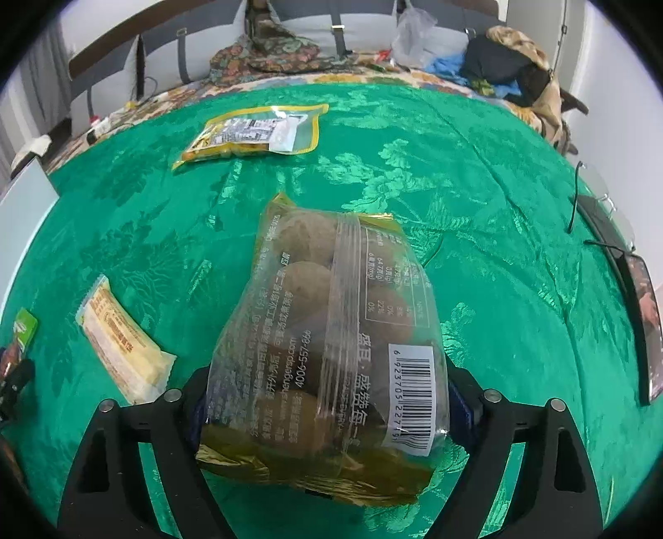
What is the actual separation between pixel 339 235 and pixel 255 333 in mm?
53

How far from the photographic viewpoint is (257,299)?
0.279 ft

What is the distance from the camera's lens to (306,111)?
0.21 metres

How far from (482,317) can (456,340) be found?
0.074ft

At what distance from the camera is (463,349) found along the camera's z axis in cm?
11.2

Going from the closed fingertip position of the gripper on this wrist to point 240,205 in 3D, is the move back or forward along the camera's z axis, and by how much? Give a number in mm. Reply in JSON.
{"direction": "forward", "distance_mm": 43}

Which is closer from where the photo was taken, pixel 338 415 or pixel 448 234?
pixel 338 415

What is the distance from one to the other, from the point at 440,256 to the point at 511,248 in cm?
6.3

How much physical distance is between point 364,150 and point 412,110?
0.15 m

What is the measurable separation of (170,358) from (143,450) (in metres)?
0.06

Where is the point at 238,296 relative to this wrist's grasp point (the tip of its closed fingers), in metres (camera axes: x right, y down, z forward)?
(-0.049, -0.025, 0.003)

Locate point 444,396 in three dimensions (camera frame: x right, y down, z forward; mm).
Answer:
(36, 38, 67)

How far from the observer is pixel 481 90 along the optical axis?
580mm

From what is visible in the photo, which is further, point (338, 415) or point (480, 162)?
point (480, 162)

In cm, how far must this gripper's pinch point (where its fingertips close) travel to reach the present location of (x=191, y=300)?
8.2

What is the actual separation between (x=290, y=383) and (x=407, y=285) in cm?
5.5

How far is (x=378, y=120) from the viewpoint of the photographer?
0.817 ft

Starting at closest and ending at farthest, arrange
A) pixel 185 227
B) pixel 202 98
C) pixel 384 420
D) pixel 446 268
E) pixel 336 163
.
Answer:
1. pixel 384 420
2. pixel 446 268
3. pixel 185 227
4. pixel 336 163
5. pixel 202 98

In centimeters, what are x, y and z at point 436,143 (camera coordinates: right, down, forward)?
(11.3, -13.5, 22.2)

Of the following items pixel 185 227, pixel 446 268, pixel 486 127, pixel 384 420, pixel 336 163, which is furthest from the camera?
pixel 486 127

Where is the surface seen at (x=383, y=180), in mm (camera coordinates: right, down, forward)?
(43, -72, 184)

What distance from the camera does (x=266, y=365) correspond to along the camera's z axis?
0.07 m

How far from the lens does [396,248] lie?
0.11 metres

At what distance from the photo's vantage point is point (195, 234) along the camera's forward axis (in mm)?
159

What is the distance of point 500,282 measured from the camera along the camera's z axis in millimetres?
132

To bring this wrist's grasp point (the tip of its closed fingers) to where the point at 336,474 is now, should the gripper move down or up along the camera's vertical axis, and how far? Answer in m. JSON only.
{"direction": "down", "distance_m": 0.021}

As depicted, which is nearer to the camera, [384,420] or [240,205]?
[384,420]
